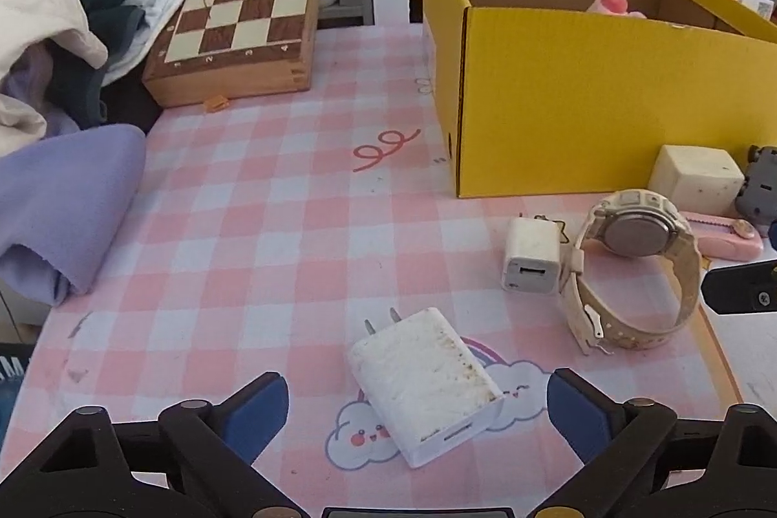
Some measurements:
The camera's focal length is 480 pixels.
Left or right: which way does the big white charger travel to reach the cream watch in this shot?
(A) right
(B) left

A

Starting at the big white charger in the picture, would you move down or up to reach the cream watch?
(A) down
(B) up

B

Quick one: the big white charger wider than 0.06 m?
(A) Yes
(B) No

B

